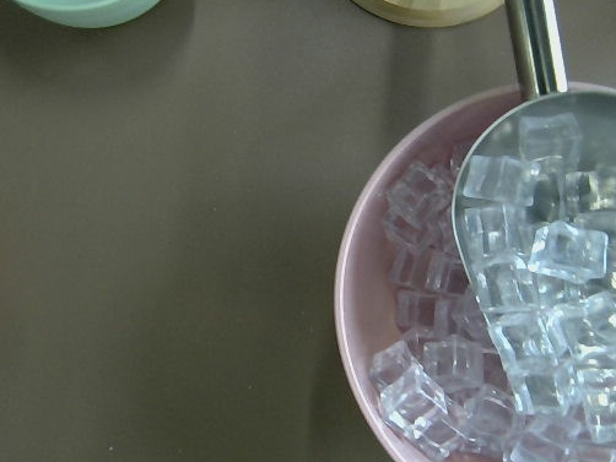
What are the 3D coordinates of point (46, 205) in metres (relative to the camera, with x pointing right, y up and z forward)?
(-0.165, 0.016, 0.352)

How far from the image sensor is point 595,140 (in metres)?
0.263

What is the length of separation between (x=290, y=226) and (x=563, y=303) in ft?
0.529

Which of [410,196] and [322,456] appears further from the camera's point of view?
[322,456]

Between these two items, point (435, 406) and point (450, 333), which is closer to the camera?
point (435, 406)

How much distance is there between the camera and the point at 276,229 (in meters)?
0.352

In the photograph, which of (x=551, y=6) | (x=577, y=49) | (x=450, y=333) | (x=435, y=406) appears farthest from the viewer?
(x=577, y=49)

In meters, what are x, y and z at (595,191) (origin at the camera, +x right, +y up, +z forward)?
(0.131, 0.018, 0.265)

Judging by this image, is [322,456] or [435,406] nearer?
[435,406]

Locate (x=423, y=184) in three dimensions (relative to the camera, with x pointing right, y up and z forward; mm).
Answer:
(59, 24, 291)

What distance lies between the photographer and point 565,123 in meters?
0.265

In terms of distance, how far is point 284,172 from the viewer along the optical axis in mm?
359

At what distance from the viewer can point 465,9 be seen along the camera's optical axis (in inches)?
14.61

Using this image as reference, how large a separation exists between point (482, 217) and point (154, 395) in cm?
21.2

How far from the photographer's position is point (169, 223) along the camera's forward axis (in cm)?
35.1

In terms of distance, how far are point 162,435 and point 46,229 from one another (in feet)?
0.479

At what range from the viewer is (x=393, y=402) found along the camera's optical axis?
10.36 inches

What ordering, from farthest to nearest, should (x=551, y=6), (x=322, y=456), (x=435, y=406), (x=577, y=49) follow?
(x=577, y=49), (x=322, y=456), (x=435, y=406), (x=551, y=6)

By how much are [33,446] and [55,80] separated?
230mm

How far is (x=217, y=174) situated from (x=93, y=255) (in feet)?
0.301

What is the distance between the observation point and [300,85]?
1.214ft

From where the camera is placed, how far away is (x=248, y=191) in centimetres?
35.6

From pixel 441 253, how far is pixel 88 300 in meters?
0.210
